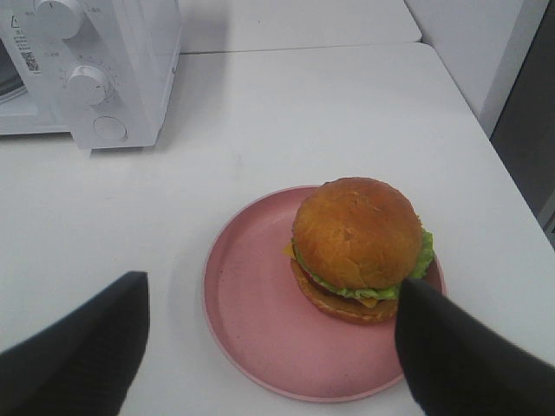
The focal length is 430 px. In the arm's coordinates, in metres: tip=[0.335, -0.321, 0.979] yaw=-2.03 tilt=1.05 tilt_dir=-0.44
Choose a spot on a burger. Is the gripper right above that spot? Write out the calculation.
Burger: pixel (357, 247)
Where the gripper would land: below the picture
Error right in the picture ≈ 0.055 m
Error up in the picture ≈ 0.110 m
Picture right, in the arm's axes = (cos(yaw), sin(yaw)) = (cos(-2.03), sin(-2.03)) = (-0.443, -0.896)
Picture up, in the arm's axes = (-sin(yaw), cos(yaw)) = (0.896, -0.443)
Move = error right * picture right + error up * picture up = 0.055 * (-0.443, -0.896) + 0.110 * (0.896, -0.443) = (0.074, -0.098) m
Goal = tip + move = (0.335, -0.321) + (0.074, -0.098) = (0.409, -0.419) m
Length of the move = sqrt(0.074^2 + (-0.098)^2) = 0.123 m
Lined up (within 0.02 m)? 0.123 >= 0.02, so no
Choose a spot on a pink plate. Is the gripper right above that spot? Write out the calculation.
Pink plate: pixel (252, 321)
Where the gripper would land: below the picture
Error right in the picture ≈ -0.022 m
Error up in the picture ≈ 0.092 m
Picture right, in the arm's axes = (cos(yaw), sin(yaw)) = (cos(-2.03), sin(-2.03)) = (-0.443, -0.896)
Picture up, in the arm's axes = (-sin(yaw), cos(yaw)) = (0.896, -0.443)
Move = error right * picture right + error up * picture up = -0.022 * (-0.443, -0.896) + 0.092 * (0.896, -0.443) = (0.092, -0.021) m
Goal = tip + move = (0.335, -0.321) + (0.092, -0.021) = (0.427, -0.342) m
Length of the move = sqrt(0.092^2 + (-0.021)^2) = 0.094 m
Lined up (within 0.02 m)? 0.094 >= 0.02, so no
